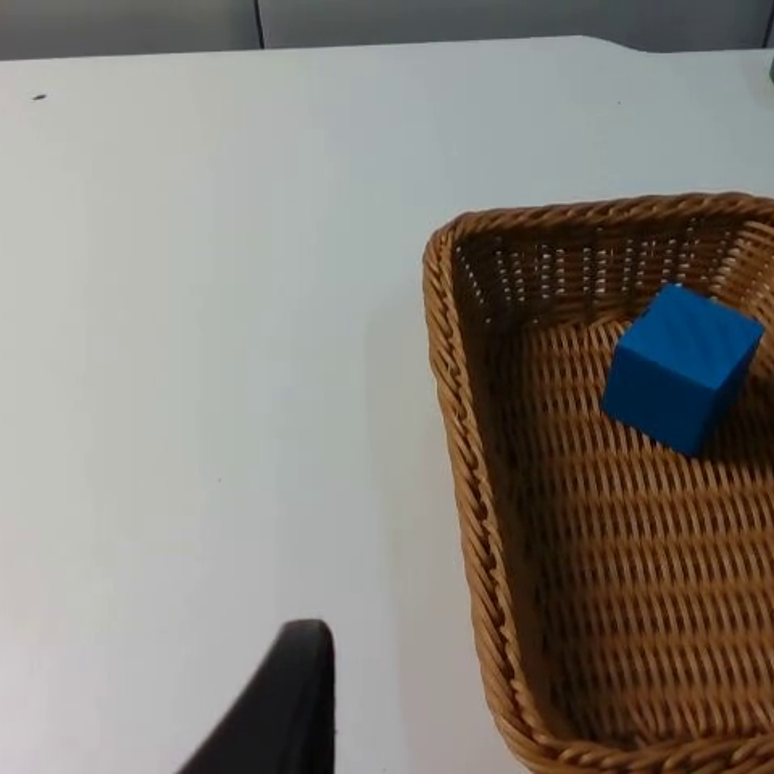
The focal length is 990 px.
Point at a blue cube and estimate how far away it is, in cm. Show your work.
Position in the image: (678, 371)
Edges: (645, 432), (712, 300)
Span in the image = √((712 − 645)² + (432 − 300)²) = 148 px
Physical span ≈ 7.0 cm
Depth = focal length × physical span ÷ span in the image = 990 × 7.0 ÷ 148 = 46.8 cm
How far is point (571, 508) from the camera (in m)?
0.464
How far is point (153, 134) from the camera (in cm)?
69.6
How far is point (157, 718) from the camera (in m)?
0.415
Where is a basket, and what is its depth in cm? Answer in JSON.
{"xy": [682, 613], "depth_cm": 42.6}
